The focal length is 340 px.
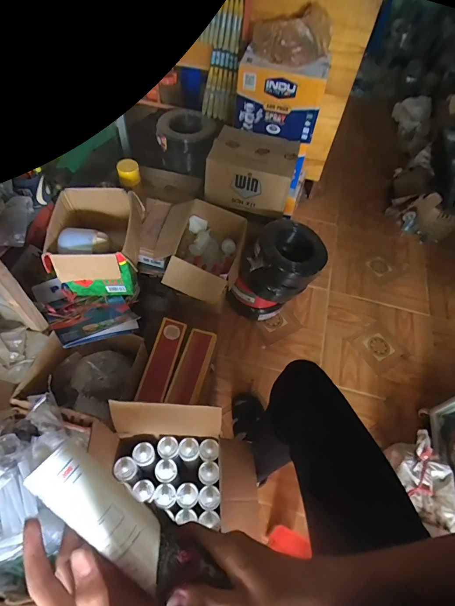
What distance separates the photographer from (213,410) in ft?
2.434

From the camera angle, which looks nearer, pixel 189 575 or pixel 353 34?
pixel 189 575

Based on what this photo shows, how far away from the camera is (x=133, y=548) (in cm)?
30.7

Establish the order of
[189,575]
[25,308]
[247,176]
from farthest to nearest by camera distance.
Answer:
1. [247,176]
2. [25,308]
3. [189,575]

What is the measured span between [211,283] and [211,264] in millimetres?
159

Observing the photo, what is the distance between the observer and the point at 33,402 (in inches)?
32.47

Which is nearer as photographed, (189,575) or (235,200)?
(189,575)

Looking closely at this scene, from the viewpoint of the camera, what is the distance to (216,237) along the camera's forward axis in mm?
1242

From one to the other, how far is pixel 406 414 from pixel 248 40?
1381mm

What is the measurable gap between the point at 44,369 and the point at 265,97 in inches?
41.83

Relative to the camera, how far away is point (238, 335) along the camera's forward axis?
1.240 m

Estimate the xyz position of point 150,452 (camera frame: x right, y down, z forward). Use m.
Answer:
(-0.181, 0.350, 0.807)

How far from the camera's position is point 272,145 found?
113.9cm

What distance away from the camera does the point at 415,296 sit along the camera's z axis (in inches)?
56.14

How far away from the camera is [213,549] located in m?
0.329

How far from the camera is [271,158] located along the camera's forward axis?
112.6 cm

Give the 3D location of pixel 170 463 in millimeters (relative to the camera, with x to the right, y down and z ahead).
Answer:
(-132, 373, 795)

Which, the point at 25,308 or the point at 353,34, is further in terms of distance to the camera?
the point at 353,34

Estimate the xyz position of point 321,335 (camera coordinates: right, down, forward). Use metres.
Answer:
(0.347, 0.120, 1.262)

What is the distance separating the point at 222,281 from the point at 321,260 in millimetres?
324

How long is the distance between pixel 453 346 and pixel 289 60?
113.1 cm

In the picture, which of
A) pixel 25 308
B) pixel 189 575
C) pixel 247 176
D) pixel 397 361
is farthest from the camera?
pixel 397 361

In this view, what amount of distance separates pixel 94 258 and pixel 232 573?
0.762 metres
